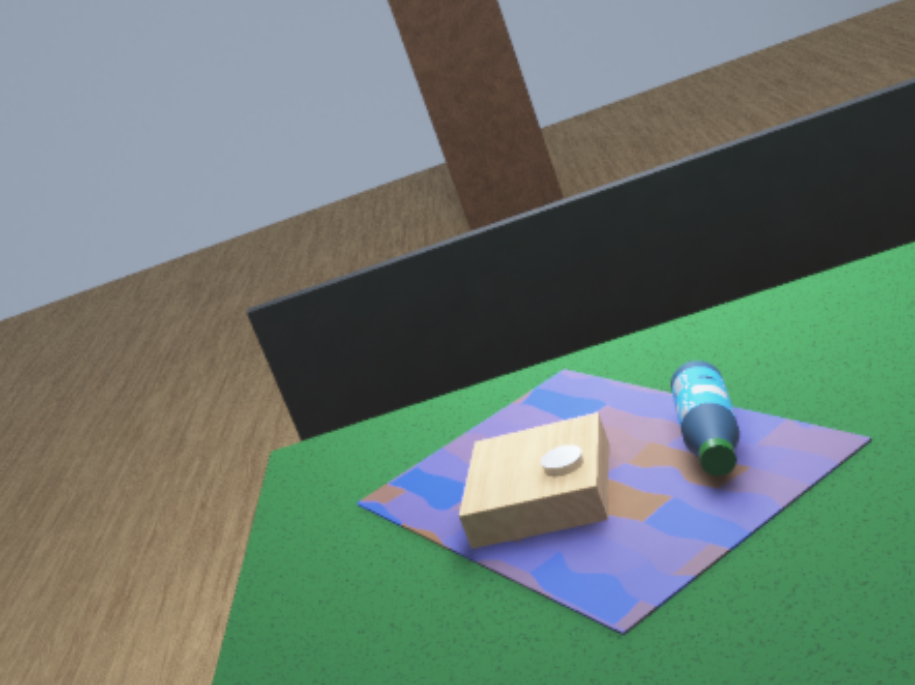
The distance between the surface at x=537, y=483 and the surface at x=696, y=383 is 17.9 centimetres.
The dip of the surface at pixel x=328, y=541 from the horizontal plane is 0 deg.
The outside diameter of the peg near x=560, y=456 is 3.8 centimetres.
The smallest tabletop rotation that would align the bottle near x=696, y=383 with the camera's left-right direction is 86 deg.
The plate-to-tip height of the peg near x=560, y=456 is 0.9 centimetres.
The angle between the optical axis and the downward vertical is 70 deg.
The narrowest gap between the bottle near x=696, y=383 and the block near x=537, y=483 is 7.1 centimetres.
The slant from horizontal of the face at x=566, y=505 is 90 deg.
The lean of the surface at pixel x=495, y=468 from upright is 90 deg.
